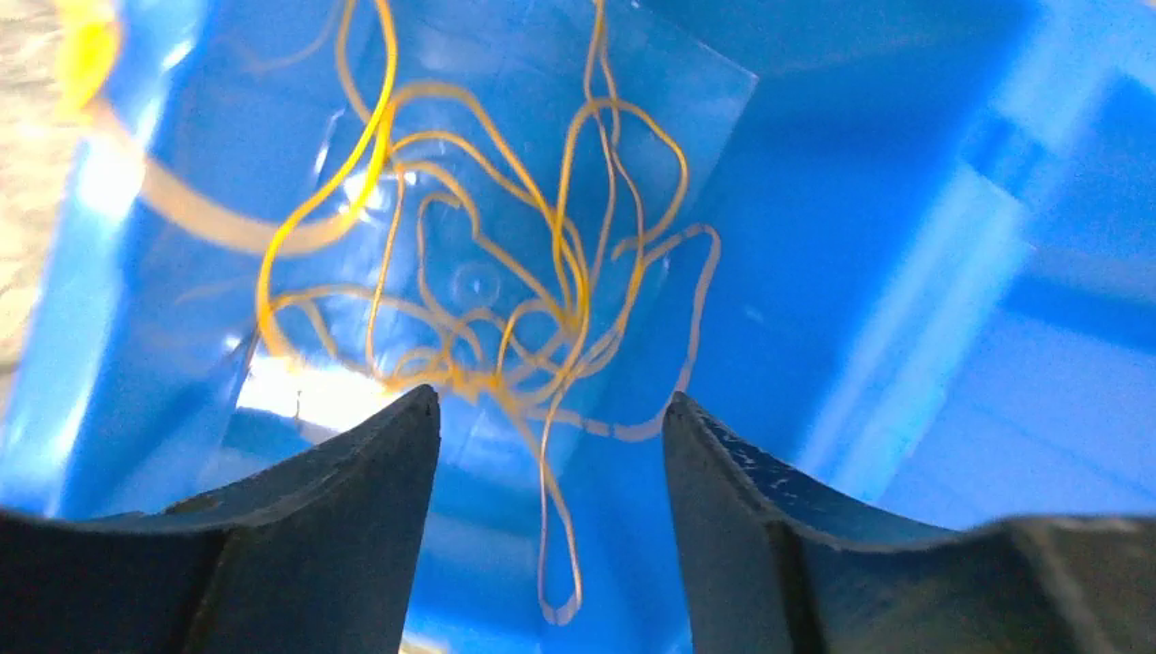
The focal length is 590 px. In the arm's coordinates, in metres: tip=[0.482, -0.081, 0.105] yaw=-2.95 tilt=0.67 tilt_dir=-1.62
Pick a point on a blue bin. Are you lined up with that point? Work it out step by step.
Blue bin: pixel (916, 135)
Where the gripper would land, going straight down: (523, 330)
Gap right in the picture ~ 0.078 m
Gap up in the picture ~ 0.064 m
Picture right, in the arm's axes = (cos(yaw), sin(yaw)) = (cos(-2.95), sin(-2.95)) = (-0.982, -0.190)
Picture up, in the arm's axes = (-sin(yaw), cos(yaw)) = (0.190, -0.982)
Move = gap right * picture right + gap up * picture up = 0.078 * (-0.982, -0.190) + 0.064 * (0.190, -0.982) = (-0.064, -0.078) m
New position = tip + move = (0.482, -0.081) + (-0.064, -0.078) = (0.418, -0.159) m
Distance to move = sqrt((-0.064)**2 + (-0.078)**2) = 0.101 m
Lined up (within 0.02 m)? 0.101 >= 0.02, so no
